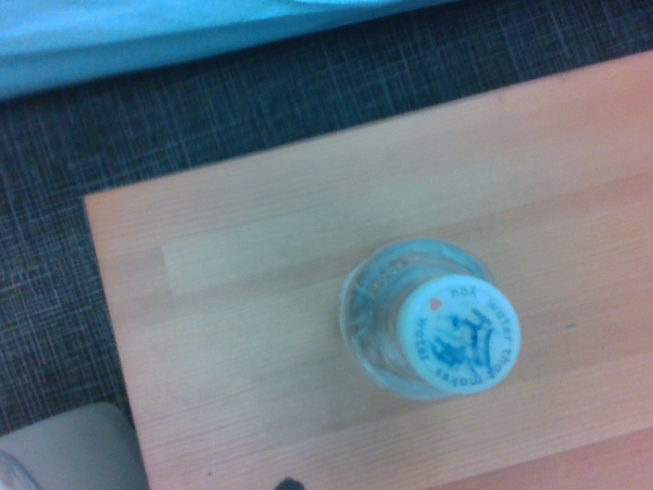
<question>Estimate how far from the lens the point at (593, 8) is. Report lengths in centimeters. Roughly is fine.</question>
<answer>approximately 93 centimeters</answer>
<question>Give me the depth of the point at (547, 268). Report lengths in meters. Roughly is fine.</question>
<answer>approximately 0.37 meters</answer>
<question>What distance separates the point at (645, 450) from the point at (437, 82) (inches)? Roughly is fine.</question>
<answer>approximately 25 inches</answer>
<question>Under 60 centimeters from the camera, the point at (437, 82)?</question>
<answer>no</answer>
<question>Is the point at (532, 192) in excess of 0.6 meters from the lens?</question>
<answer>no</answer>
